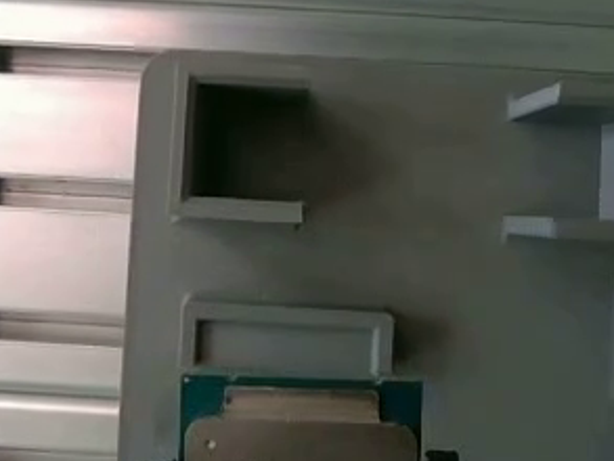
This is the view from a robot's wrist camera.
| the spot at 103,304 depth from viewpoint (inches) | 9.7 |
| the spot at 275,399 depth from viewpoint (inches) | 6.2 |
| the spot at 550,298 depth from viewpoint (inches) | 9.8 |
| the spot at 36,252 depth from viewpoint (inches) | 9.6 |
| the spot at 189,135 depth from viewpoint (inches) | 8.0 |
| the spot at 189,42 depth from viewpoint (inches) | 9.7 |
